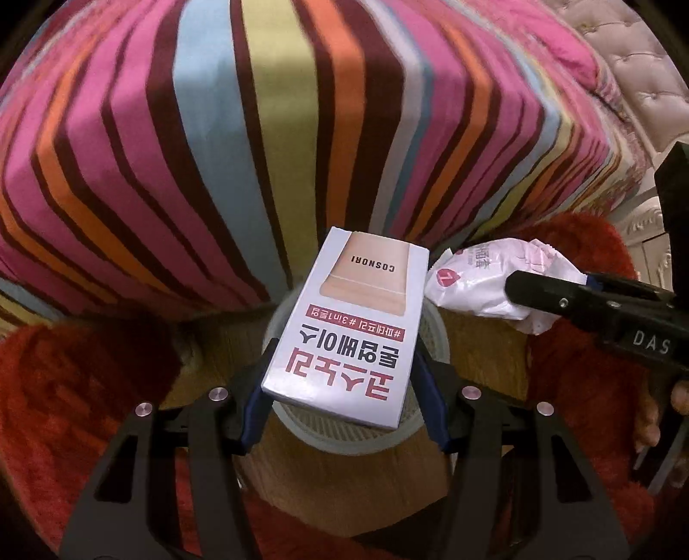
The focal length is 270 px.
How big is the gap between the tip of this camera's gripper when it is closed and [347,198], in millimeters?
122

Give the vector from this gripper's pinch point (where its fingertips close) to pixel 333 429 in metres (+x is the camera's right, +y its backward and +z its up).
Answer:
(-0.015, -0.192, -0.168)

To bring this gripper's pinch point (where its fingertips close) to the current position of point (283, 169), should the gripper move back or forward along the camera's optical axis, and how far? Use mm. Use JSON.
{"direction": "forward", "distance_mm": 22}

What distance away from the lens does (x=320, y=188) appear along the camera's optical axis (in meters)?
0.180

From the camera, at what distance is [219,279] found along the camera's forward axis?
0.834 ft

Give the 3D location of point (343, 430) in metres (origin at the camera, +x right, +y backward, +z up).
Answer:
(0.000, -0.327, -0.207)

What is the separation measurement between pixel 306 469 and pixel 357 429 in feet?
0.870

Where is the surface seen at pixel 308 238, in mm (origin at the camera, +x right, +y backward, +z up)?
(-32, -238, 39)

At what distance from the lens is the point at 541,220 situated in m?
0.364

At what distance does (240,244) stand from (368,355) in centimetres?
16.5

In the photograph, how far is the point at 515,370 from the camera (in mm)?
615

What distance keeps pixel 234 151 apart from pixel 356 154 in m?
0.078

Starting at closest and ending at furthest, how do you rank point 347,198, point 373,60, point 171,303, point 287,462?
point 373,60
point 347,198
point 171,303
point 287,462

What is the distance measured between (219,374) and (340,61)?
0.548 meters

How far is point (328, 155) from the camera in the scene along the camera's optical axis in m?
0.153

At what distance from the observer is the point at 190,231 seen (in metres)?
0.169

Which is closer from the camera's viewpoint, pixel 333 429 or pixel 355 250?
pixel 355 250

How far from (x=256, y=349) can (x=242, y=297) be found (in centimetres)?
20.9

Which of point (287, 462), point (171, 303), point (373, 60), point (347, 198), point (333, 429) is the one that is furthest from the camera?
point (287, 462)

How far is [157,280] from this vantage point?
207mm

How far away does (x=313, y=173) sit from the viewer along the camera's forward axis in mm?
165

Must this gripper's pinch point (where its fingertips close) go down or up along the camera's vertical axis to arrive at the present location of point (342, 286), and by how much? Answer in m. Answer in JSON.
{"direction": "up", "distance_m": 0.033}

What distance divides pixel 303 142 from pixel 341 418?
140mm

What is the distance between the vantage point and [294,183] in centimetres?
16.8

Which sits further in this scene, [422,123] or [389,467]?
[389,467]

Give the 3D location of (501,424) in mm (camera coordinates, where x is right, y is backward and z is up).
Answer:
(44, -57, -40)

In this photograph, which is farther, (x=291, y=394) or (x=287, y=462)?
(x=287, y=462)
